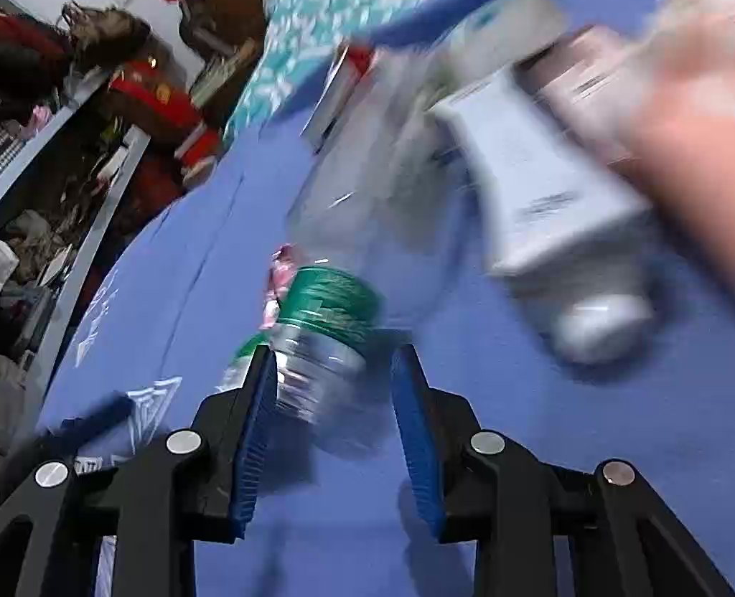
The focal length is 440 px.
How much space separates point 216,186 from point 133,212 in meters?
1.445

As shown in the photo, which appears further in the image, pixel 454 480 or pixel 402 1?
pixel 402 1

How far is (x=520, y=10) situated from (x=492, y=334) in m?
0.152

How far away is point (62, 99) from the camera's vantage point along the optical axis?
4.668ft

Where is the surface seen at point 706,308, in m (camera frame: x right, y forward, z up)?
(0.110, 0.112, -0.006)

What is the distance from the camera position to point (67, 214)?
49.91 inches

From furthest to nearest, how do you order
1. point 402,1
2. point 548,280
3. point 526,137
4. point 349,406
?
point 402,1 → point 349,406 → point 526,137 → point 548,280

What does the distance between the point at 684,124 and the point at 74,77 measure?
7.212 ft

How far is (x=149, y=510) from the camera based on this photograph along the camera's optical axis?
2.30 inches

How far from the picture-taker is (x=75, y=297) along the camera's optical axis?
3.573 ft

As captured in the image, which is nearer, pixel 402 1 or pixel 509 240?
pixel 509 240

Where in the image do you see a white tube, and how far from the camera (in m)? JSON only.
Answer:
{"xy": [539, 196], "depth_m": 0.119}

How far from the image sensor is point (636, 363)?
0.122m

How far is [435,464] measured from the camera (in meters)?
0.079

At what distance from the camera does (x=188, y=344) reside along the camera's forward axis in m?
0.328

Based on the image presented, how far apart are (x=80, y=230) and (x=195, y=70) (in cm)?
120.1

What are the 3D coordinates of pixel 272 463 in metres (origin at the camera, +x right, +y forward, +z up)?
(-0.045, 0.201, -0.081)

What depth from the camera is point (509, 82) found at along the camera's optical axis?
16.8cm
